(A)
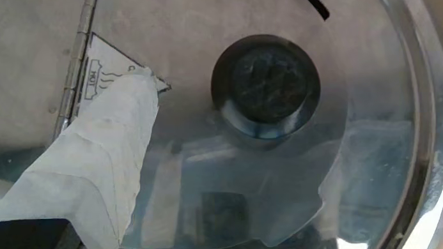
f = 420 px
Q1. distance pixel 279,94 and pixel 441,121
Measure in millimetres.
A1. Around 83 mm.

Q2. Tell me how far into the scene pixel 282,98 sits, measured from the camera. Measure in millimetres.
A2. Around 166 mm.

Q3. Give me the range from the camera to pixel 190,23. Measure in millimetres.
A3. Around 198 mm.

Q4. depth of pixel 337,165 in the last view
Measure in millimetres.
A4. Around 182 mm.

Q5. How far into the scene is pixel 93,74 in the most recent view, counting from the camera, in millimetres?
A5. Around 189 mm.

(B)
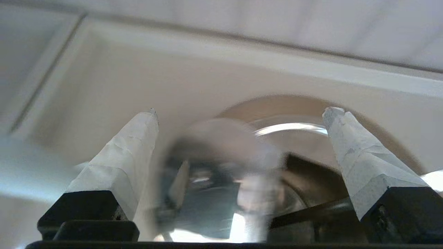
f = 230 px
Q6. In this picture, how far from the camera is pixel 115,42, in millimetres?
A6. Around 325 mm.

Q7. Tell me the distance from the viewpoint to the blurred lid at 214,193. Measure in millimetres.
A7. Around 204 mm.

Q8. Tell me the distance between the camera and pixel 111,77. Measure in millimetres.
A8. Around 298 mm.

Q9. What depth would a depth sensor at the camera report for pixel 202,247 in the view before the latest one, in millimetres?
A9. Around 173 mm.

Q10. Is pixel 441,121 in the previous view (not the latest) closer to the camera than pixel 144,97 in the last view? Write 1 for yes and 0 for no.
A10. 1

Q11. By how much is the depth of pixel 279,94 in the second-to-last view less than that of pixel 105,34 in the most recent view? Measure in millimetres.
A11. 153 mm.

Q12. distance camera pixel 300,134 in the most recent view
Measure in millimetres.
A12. Around 274 mm.

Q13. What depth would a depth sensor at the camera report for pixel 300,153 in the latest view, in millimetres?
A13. Around 263 mm.

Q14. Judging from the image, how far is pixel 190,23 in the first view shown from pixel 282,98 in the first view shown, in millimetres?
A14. Around 63 mm.

